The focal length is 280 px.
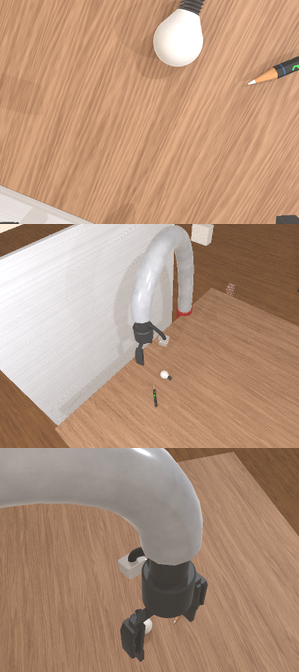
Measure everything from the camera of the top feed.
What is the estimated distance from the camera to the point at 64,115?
24.0 centimetres

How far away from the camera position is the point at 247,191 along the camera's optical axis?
24.9 cm

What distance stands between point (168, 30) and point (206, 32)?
4.6 centimetres

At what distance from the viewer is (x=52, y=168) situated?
0.251m

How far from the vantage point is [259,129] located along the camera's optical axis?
0.776 feet

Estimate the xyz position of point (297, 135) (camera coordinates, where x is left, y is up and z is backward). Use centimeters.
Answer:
(-12.6, -2.0, -23.6)

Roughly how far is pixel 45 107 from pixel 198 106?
131 mm

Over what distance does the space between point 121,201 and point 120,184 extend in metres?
0.017

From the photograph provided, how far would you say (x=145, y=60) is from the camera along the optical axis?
8.95 inches

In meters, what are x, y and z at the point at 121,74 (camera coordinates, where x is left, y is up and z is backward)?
(0.024, 0.031, -0.230)

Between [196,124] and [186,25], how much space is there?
3.41 inches

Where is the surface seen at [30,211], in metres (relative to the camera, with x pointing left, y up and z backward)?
(0.298, -0.249, -0.692)

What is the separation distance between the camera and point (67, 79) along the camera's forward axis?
0.233 m

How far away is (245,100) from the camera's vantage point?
23.2 centimetres

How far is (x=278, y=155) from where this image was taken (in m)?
0.241

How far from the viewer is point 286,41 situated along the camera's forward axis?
8.67 inches

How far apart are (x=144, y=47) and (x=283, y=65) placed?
0.362 feet
